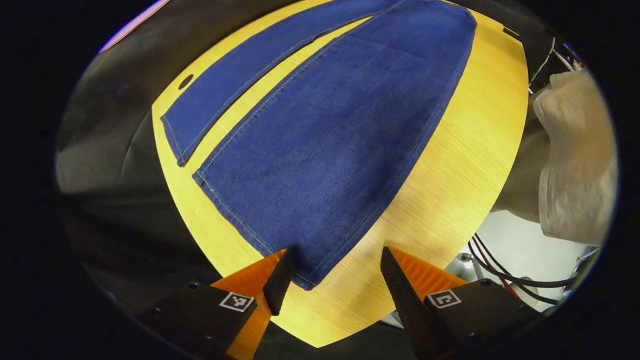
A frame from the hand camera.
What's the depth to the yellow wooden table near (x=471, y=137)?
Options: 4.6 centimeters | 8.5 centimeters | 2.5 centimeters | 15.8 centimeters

15.8 centimeters

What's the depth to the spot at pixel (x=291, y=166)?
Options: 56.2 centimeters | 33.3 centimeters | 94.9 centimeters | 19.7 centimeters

19.7 centimeters

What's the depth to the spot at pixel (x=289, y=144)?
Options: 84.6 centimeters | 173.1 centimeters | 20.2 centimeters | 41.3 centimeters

20.2 centimeters

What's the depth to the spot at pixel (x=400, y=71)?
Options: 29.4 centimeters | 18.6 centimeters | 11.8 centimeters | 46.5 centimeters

18.6 centimeters

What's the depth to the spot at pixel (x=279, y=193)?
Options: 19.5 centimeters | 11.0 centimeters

19.5 centimeters

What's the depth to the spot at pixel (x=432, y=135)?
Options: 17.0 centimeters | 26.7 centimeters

17.0 centimeters

